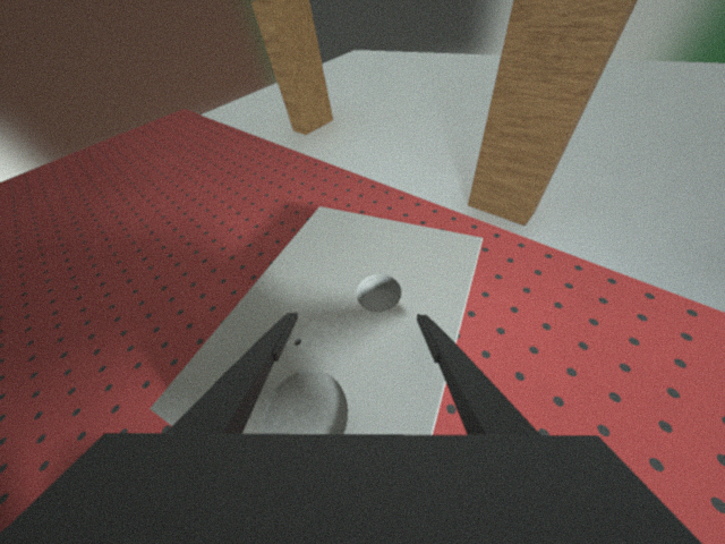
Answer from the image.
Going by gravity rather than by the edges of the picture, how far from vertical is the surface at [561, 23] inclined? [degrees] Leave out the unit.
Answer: 0
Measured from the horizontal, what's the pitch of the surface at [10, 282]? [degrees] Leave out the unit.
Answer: 0
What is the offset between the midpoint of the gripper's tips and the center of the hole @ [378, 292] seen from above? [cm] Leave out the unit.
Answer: 2.7
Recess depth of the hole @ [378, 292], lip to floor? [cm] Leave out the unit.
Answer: 1.7
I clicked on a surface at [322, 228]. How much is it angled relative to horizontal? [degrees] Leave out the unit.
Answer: 0
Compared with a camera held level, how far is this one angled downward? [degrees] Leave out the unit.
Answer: 50
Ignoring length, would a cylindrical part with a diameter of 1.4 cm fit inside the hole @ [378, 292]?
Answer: yes
